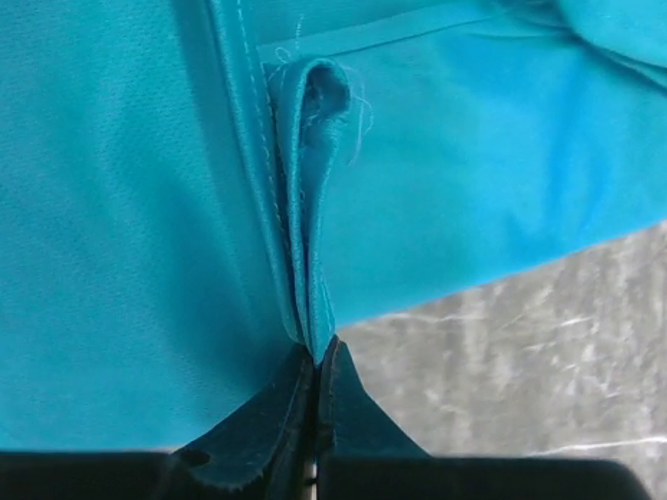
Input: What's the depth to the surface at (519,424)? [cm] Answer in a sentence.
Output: The distance between the lens and the surface at (519,424) is 26.8 cm.
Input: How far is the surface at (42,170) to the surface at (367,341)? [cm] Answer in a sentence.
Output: Measured point to point, the surface at (42,170) and the surface at (367,341) are 13.2 cm apart.
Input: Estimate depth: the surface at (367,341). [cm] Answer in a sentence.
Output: The distance between the lens and the surface at (367,341) is 22.5 cm.
